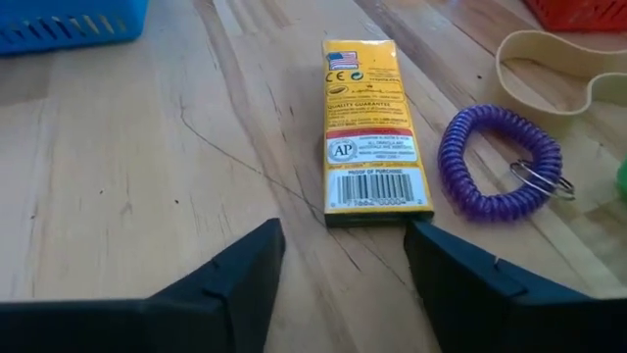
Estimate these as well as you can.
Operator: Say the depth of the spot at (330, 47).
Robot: ~5.2 inches
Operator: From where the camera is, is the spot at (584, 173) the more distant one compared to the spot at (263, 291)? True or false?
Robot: true
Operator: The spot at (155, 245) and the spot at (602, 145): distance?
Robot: ~6.6 inches
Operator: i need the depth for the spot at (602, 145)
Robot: ~4.8 inches
